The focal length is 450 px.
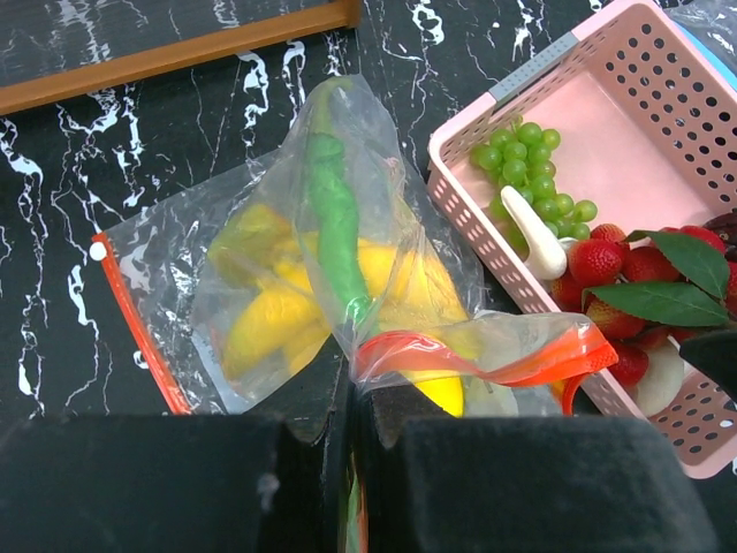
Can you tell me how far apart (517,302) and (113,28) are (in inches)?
17.21

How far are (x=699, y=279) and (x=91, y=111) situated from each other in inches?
19.60

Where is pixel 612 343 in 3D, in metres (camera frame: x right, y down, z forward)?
(0.184, 0.047, 0.327)

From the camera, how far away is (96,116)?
404 mm

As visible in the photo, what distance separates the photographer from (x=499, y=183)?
0.376 meters

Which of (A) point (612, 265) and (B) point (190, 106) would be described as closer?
(A) point (612, 265)

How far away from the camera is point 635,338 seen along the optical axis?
1.067ft

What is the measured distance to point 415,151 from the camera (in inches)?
15.86

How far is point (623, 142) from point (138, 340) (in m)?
0.460

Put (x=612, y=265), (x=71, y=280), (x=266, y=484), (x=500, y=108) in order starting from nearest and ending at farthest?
(x=266, y=484) < (x=612, y=265) < (x=500, y=108) < (x=71, y=280)

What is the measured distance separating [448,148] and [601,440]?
1.072 feet

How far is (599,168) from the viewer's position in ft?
1.310

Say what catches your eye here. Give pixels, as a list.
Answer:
- zip-top bag (278, 278)

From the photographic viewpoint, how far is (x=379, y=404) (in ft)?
0.272

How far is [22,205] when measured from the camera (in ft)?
1.292

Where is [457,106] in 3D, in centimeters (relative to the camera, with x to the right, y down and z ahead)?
(8.9, -15.7, 40.8)

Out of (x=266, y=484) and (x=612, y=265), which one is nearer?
(x=266, y=484)

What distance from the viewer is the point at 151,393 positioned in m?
0.376
